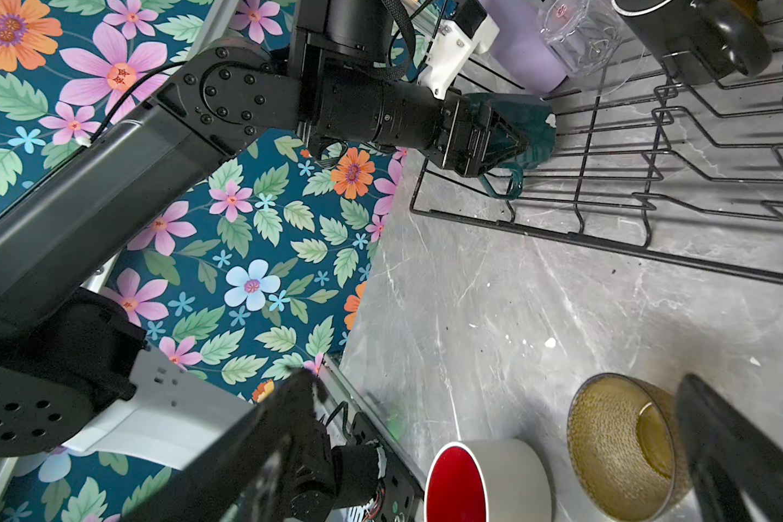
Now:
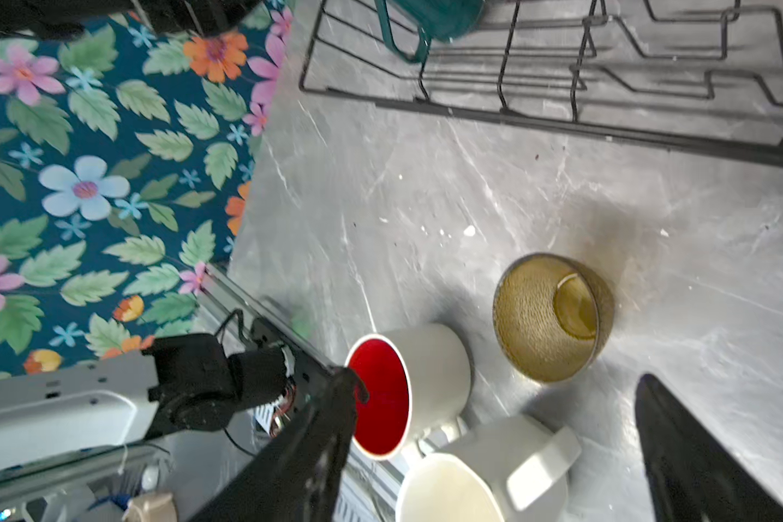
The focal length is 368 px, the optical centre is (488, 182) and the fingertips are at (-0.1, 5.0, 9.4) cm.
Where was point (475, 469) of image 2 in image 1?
out of view
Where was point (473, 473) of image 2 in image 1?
out of view
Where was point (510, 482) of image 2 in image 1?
out of view
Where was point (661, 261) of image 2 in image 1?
[754, 394]
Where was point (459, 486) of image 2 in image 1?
out of view
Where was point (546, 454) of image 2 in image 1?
out of view
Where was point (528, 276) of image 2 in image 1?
[605, 397]
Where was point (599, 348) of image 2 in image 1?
[680, 491]
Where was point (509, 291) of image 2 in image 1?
[584, 411]
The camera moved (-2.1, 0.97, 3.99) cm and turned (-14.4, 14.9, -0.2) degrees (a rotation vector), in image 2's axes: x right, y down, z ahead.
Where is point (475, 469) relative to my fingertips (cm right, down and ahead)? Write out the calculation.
Match in image 1: out of view, so can't triangulate
Depth ≈ 20.7 cm
Right of the camera ≈ -0.8 cm
Down from the camera ≈ 15.2 cm
Offset = (right, down, depth) − fingertips = (-0.8, 15.2, 20.7) − (-0.1, 5.0, 9.4) = (-0.7, 10.2, 11.3) cm
Between the fingers? no
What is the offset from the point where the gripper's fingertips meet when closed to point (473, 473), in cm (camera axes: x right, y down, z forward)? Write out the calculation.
Match in image 1: out of view, so can't triangulate
Depth ≈ 20.4 cm
Right of the camera ≈ -0.9 cm
Down from the camera ≈ 15.2 cm
Offset = (right, down, depth) − fingertips = (-0.9, 15.2, 20.4) − (-0.1, 5.0, 9.4) = (-0.8, 10.2, 11.0) cm
Between the fingers? no
